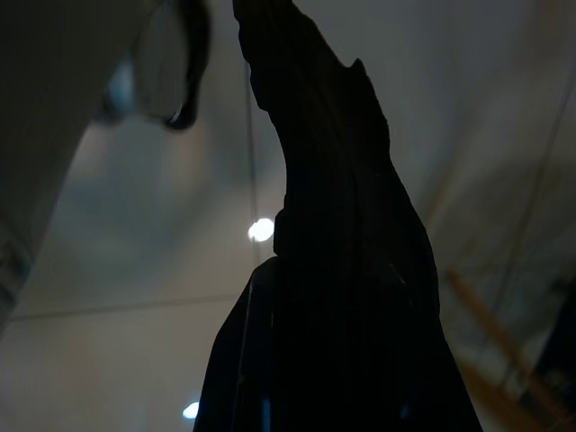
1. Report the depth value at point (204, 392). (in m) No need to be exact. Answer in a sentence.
I'd estimate 0.07 meters.
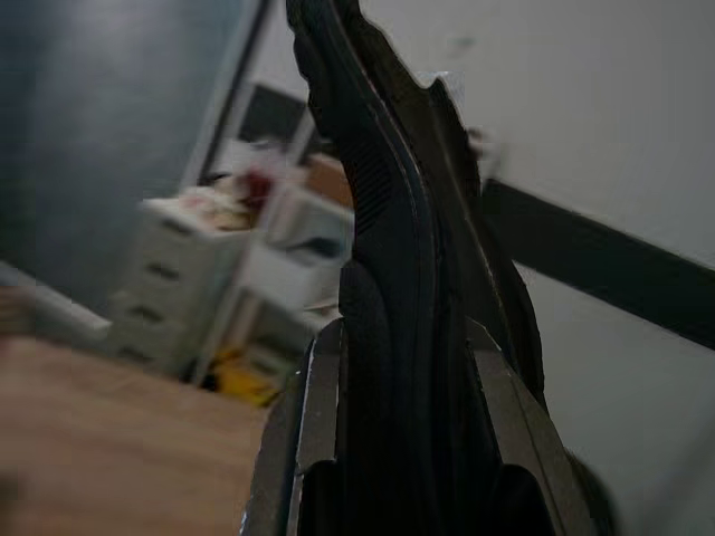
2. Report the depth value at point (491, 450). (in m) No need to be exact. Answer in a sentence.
I'd estimate 0.07 meters.
